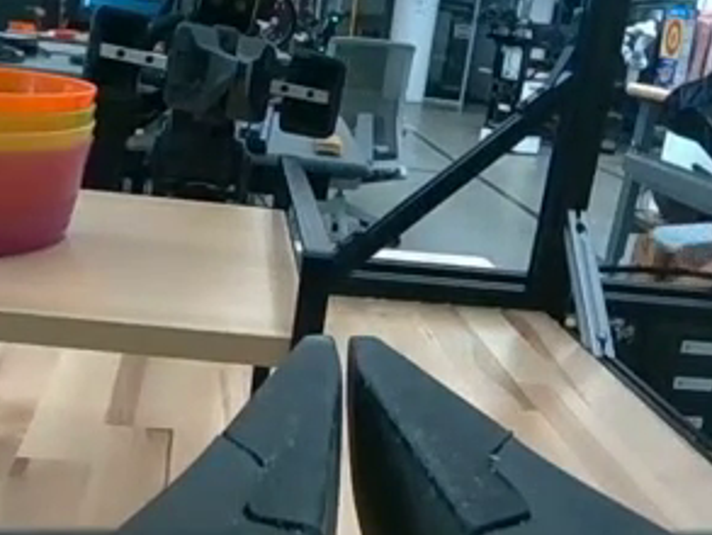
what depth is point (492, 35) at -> 435 cm
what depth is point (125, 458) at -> 44 cm
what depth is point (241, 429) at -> 8 cm
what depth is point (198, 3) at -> 56 cm
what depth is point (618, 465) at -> 54 cm
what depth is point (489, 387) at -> 63 cm
